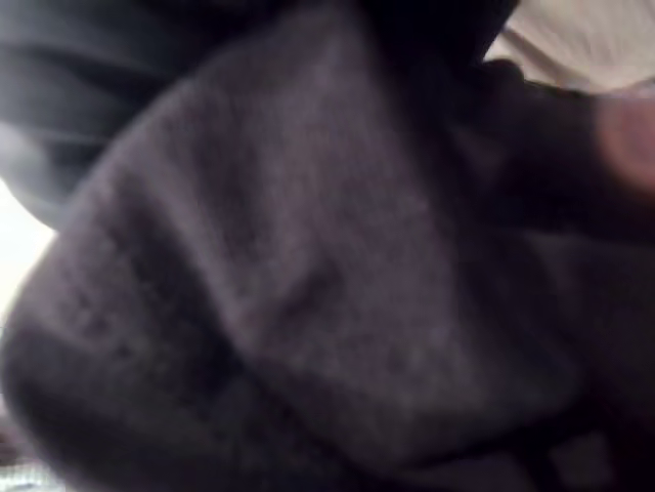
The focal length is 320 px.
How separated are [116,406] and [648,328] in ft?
0.345

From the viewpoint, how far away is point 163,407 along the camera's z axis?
63 mm

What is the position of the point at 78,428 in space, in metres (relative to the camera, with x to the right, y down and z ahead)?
(-0.044, 0.032, 0.061)

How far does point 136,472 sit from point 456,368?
0.059 m

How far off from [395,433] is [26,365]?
7.5 cm

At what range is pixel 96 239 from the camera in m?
0.072

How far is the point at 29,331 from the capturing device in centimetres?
7.0

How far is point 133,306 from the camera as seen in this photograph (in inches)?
2.75

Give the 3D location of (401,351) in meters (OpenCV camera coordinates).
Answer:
(0.017, 0.017, 0.060)

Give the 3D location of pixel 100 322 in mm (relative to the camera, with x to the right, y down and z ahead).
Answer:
(-45, 13, 70)

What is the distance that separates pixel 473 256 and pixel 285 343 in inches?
1.60

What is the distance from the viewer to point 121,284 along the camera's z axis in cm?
7.1

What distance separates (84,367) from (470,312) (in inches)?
3.07

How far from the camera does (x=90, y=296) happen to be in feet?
0.233

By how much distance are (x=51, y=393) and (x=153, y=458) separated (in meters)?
0.026

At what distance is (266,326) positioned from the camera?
6.4 centimetres

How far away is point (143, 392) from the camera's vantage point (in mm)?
65

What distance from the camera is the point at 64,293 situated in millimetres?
72
